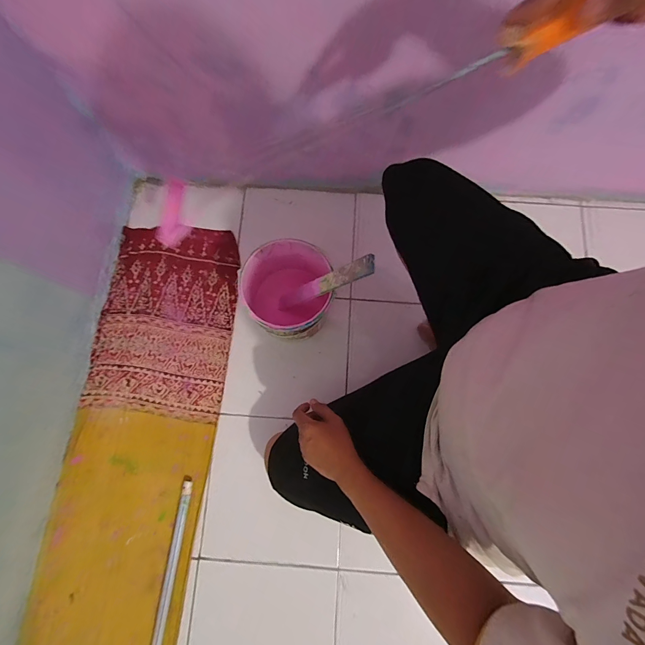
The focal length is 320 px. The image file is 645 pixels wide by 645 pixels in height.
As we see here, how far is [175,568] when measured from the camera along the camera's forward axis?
683 mm

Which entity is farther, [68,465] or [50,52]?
[68,465]

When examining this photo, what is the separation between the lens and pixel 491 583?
38.1cm

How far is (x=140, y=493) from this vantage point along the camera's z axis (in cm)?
70.7

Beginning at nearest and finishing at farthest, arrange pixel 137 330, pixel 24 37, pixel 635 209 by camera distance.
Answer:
pixel 24 37 < pixel 137 330 < pixel 635 209

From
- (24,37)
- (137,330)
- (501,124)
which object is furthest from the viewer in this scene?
(137,330)

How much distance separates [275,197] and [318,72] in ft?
1.082

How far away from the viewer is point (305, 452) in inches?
20.56

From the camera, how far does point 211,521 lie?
69.5cm

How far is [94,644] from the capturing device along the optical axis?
67.0 centimetres

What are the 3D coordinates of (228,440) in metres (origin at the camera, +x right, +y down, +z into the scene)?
(-0.220, 0.271, 0.740)

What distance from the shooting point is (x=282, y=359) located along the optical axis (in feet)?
2.566

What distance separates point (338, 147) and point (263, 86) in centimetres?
21.9

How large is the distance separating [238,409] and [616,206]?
110.4 cm

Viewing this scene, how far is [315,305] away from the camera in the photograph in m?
0.787

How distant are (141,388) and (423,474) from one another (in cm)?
64.6

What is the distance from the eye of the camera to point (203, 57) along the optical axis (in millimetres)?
557

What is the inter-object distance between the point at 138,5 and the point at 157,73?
10.3 cm

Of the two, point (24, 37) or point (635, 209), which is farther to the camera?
point (635, 209)

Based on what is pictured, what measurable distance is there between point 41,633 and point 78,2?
115.5cm

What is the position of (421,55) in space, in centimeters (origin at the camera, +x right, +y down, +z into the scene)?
(16.3, -44.4, 54.3)

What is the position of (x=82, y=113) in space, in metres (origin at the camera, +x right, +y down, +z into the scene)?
(-0.490, -0.425, 0.639)

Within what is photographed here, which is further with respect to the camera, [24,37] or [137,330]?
[137,330]
